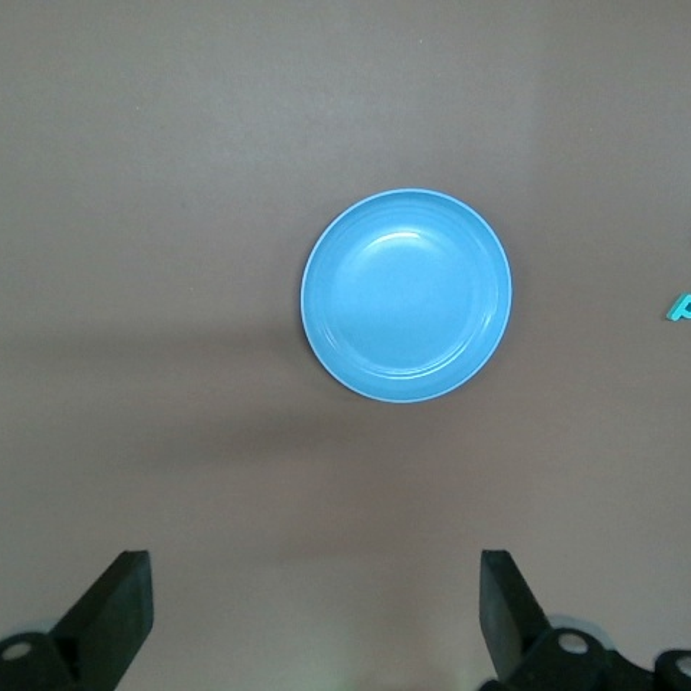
Could you work out how far sideways the hand has to go to line up with the blue plate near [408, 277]? 6.2 cm right
What distance is the blue plate from the camera at? 52.7 cm
